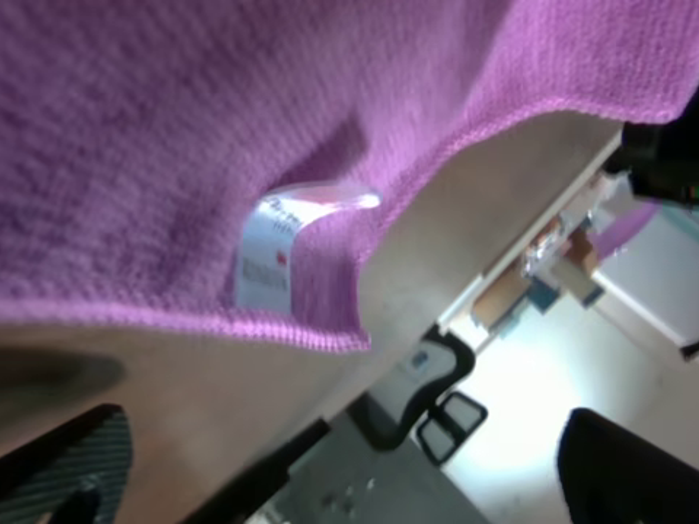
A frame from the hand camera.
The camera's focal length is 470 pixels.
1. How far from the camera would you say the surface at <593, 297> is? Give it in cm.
About 163.5 cm
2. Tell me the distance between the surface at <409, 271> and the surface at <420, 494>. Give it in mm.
About 2298 mm
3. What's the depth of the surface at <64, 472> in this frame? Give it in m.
About 0.073 m
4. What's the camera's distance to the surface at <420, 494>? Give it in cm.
About 226.7 cm
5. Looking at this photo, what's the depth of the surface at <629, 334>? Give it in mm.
About 2505 mm
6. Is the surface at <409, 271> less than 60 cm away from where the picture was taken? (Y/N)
Y
